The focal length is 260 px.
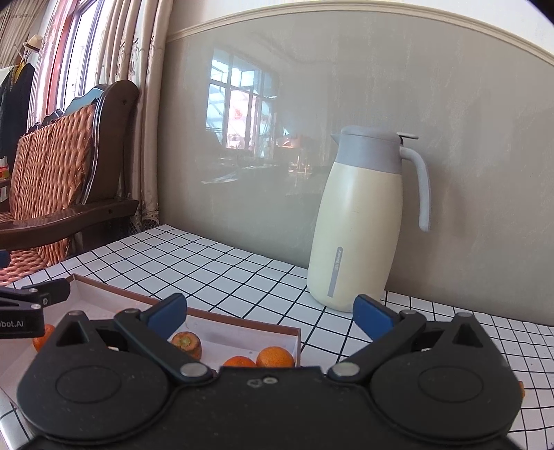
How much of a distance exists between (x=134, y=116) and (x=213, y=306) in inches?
22.60

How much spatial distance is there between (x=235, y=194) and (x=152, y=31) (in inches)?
22.29

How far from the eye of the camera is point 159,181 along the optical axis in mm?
692

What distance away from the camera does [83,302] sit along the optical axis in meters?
0.303

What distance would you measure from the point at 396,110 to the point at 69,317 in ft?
1.659

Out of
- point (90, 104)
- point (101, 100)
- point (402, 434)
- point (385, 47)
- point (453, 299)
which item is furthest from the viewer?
point (90, 104)

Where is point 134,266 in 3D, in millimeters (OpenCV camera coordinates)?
(-261, 57, 441)

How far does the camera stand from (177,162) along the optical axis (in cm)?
64.5

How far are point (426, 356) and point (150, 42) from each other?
84.5 centimetres

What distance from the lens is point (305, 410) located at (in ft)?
0.146

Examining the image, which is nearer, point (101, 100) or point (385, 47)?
point (385, 47)

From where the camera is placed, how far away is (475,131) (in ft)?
1.069

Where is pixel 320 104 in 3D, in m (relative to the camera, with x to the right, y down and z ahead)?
(0.094, -0.253, 0.448)

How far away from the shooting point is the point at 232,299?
39.0cm

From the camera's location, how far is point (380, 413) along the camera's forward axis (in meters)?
0.041

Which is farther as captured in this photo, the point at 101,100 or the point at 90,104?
the point at 90,104

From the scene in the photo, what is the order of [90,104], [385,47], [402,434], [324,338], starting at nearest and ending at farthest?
1. [402,434]
2. [324,338]
3. [385,47]
4. [90,104]

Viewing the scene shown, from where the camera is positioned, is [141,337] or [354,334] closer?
[141,337]

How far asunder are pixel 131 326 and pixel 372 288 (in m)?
0.355

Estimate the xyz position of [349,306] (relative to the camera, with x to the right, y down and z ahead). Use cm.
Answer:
(11.7, 10.7, 37.0)

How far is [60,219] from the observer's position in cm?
43.0

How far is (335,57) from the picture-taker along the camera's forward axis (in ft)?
1.329

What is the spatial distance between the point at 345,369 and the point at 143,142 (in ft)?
2.384
